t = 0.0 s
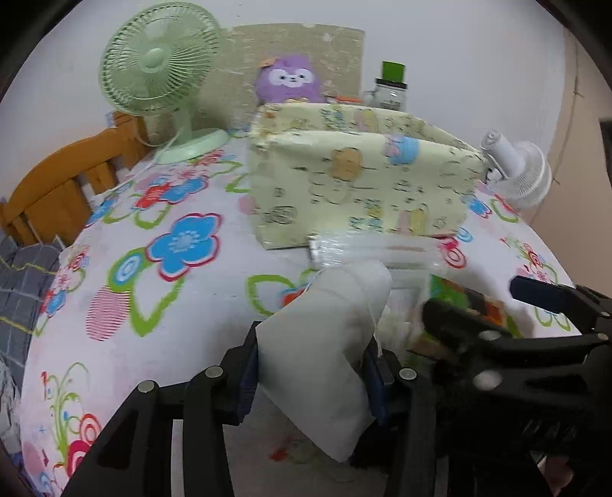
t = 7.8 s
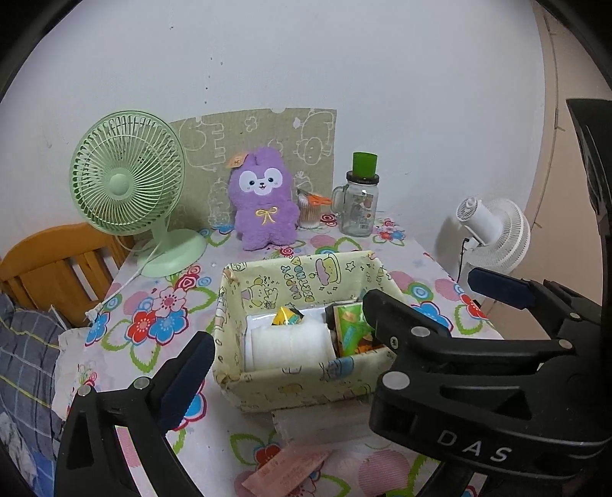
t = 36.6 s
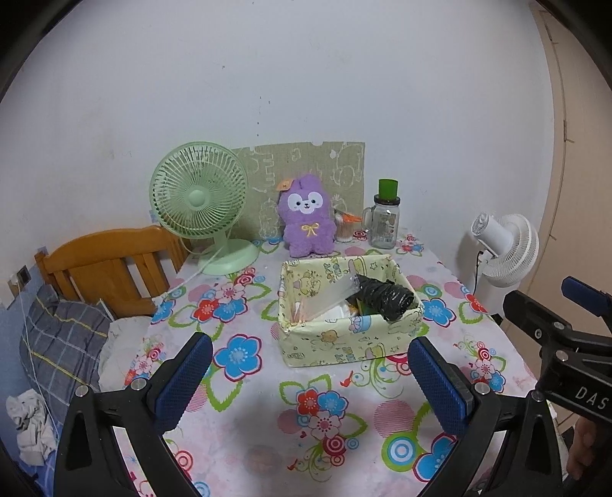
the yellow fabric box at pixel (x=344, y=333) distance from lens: 0.283 m
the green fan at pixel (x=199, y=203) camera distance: 0.417 m
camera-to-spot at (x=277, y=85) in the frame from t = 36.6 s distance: 0.491 m
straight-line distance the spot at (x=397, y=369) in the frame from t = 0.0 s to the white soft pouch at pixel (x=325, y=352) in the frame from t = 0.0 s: 0.029 m
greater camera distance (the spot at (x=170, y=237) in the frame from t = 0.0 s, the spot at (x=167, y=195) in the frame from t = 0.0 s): the spot at (x=167, y=195) in the frame from t = 0.0 s
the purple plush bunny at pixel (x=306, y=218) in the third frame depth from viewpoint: 0.585 m
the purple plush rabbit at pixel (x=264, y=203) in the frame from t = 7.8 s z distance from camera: 0.450 m
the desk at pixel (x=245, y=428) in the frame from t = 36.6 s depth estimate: 0.246 m
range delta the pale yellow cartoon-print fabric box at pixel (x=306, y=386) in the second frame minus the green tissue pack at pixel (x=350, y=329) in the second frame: -0.056 m
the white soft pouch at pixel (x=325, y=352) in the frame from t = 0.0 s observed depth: 0.086 m
